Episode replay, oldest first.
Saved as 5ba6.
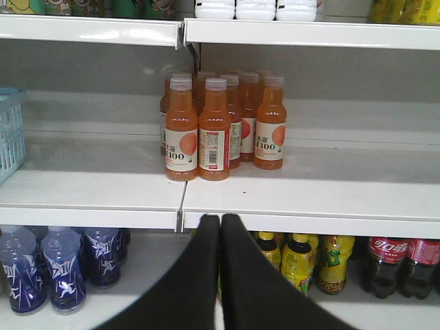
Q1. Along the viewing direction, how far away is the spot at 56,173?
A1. 68.0 centimeters.

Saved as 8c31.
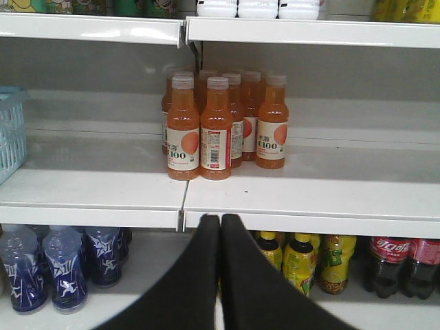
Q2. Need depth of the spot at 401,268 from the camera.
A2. 77.3 centimeters.

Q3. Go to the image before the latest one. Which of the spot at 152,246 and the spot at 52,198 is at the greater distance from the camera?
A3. The spot at 152,246.

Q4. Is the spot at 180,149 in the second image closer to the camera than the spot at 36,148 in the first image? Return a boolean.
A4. True

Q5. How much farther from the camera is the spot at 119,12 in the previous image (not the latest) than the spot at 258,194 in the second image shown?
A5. 9.7 centimeters.

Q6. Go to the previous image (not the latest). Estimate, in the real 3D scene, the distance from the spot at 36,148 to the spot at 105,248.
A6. 28.4 centimeters.

